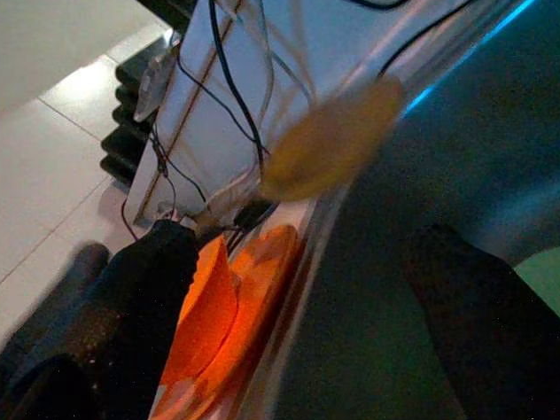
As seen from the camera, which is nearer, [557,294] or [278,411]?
[278,411]

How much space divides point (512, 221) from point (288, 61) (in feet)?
0.976

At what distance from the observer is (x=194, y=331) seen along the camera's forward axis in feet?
0.976

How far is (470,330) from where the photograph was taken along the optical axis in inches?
2.85

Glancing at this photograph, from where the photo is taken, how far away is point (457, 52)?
293 millimetres

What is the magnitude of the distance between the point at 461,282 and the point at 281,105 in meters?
0.437

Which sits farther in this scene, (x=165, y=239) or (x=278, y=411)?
(x=278, y=411)

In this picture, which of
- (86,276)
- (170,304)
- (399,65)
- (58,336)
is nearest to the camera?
(58,336)

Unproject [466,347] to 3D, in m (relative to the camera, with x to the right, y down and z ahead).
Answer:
(0.038, 0.028, 0.073)

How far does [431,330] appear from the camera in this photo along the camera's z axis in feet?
0.287

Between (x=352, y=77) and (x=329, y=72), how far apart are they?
0.094 ft

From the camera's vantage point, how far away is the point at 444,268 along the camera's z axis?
3.22 inches

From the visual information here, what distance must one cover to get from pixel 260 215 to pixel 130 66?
34.4cm

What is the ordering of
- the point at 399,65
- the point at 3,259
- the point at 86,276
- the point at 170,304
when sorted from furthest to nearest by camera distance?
the point at 3,259, the point at 399,65, the point at 86,276, the point at 170,304

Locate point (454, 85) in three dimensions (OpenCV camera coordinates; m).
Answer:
(0.145, -0.104, 0.295)

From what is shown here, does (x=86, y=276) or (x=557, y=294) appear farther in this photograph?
(x=557, y=294)

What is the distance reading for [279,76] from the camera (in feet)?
1.465

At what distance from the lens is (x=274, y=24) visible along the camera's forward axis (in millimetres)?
398

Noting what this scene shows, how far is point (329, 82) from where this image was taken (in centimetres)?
44.0

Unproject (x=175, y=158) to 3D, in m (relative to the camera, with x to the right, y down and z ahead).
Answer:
(-0.194, -0.095, 0.653)

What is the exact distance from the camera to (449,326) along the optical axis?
0.079 metres

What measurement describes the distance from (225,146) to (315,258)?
1.094 feet

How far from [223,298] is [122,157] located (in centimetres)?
57.3
